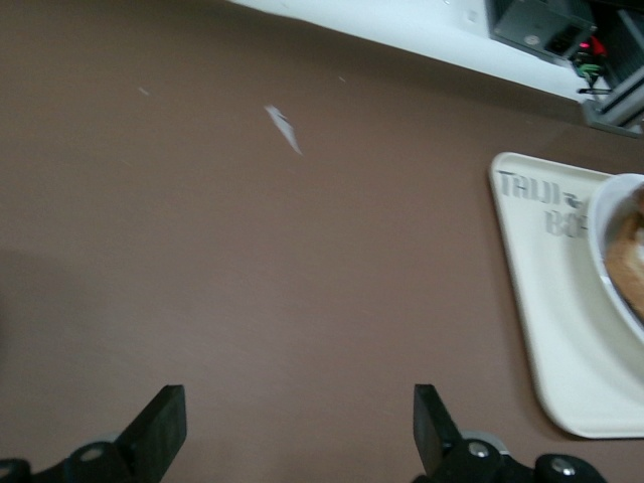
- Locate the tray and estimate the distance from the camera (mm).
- [548, 302], 339 millimeters
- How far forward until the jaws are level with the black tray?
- No black tray in view
